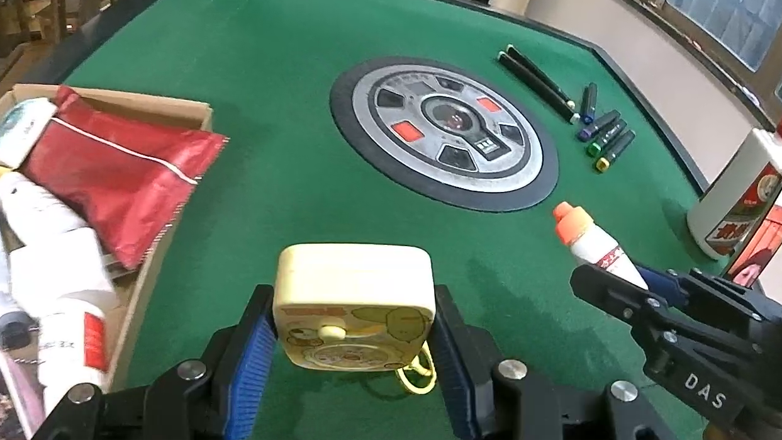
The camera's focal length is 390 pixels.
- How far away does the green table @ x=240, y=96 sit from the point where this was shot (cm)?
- Roughly 32.4cm from the viewpoint.
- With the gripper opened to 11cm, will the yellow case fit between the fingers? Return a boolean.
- true
